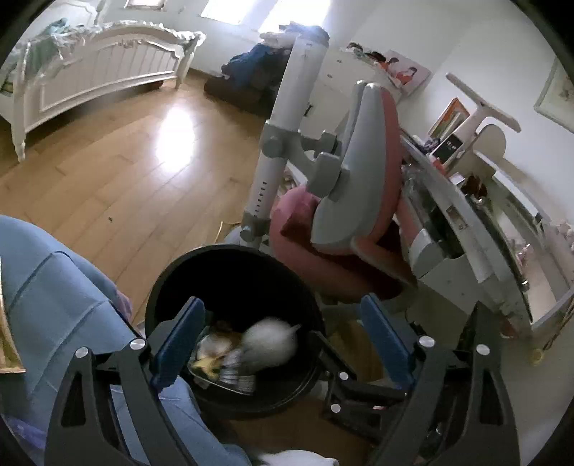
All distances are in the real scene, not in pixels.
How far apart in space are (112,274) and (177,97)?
1.98m

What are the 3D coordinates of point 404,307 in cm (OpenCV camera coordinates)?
(30.2, 16.8, 47.0)

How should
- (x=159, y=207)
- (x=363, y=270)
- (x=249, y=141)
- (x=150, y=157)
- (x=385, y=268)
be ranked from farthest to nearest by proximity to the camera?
(x=249, y=141) > (x=150, y=157) > (x=159, y=207) > (x=363, y=270) > (x=385, y=268)

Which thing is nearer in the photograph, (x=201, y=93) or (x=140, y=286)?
(x=140, y=286)

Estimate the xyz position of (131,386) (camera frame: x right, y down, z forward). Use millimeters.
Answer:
(-48, 47, 46)

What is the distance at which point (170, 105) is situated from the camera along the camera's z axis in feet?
5.08

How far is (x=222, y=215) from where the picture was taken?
107.5 cm

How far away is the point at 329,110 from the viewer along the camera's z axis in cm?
187.5

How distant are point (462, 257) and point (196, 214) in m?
1.01

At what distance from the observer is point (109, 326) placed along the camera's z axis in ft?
0.39

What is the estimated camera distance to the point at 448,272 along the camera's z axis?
0.870ft

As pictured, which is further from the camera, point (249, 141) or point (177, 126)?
point (249, 141)

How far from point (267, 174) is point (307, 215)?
160 millimetres

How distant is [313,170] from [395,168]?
0.576 ft

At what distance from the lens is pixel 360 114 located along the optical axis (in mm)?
389

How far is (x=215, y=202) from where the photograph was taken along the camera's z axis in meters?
1.10

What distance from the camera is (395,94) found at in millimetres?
1676

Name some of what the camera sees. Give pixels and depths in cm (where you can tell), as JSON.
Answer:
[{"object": "cluttered desk", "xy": [476, 222]}, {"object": "black round trash bin", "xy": [168, 283], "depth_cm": 28.7}, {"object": "blurred white fluffy ball", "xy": [271, 342]}, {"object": "wooden floor", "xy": [126, 172], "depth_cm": 90.4}]
